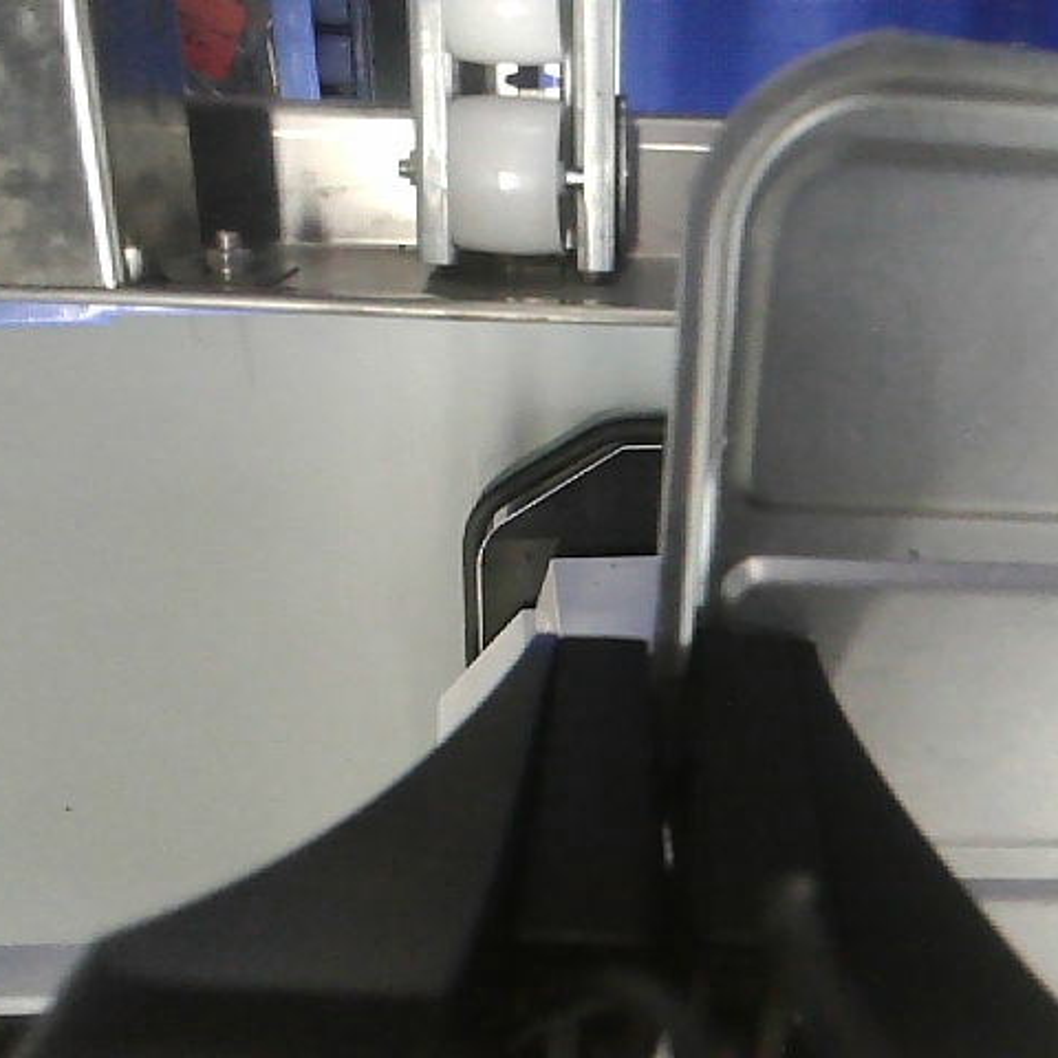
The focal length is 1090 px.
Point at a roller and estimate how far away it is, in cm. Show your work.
Position in the image: (505, 142)
Edges: (505, 98), (505, 252)
Size in the image = 252 - 98 = 154 px
Real size: about 3.0 cm
Depth = focal length * real size / size in the image = 1090 * 3.0 / 154 = 21.2 cm
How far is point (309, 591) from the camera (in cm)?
90.0
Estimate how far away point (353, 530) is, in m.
0.915
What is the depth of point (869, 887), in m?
0.076
